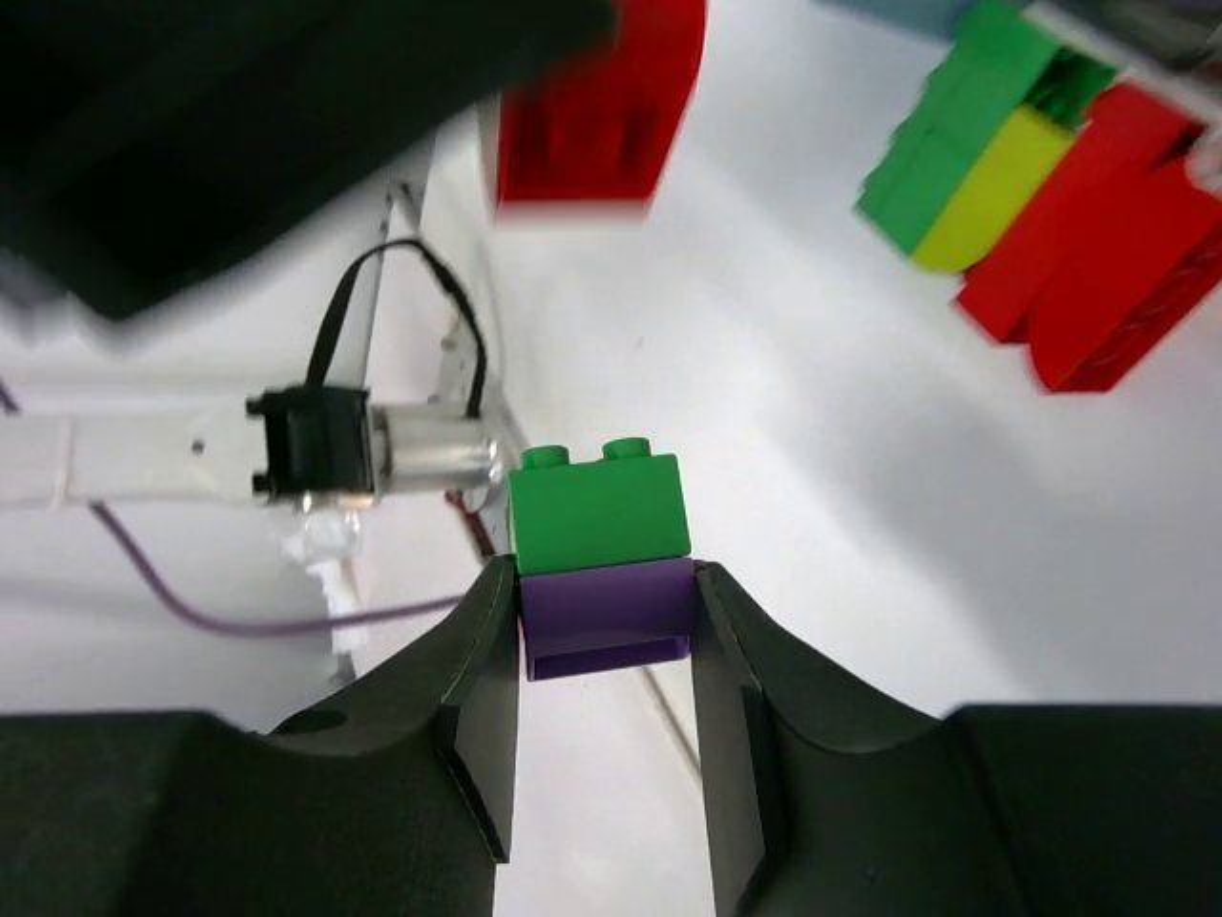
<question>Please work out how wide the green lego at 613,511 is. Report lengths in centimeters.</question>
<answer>approx. 1.8 centimeters</answer>
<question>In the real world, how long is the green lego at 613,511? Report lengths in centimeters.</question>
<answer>approx. 3.1 centimeters</answer>
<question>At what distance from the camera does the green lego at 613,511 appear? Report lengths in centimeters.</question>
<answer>approx. 13.5 centimeters</answer>
